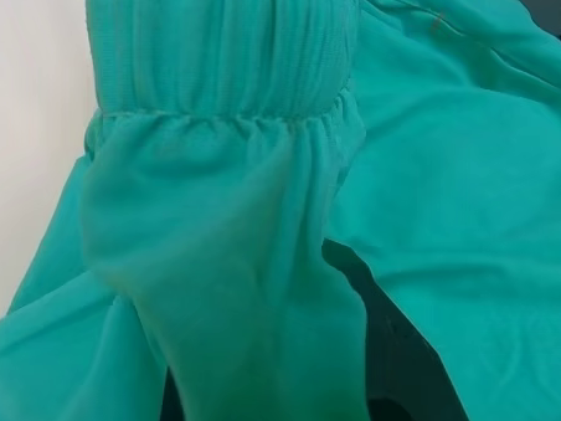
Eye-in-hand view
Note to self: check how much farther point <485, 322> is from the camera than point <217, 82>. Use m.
Roughly 0.040 m.
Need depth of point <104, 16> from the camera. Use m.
Roughly 0.065 m.
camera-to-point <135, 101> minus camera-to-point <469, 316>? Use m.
Roughly -0.041 m.
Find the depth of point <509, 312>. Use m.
Roughly 0.110 m.
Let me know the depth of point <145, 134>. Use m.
Roughly 0.068 m.
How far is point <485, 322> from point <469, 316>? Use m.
Roughly 0.004 m.
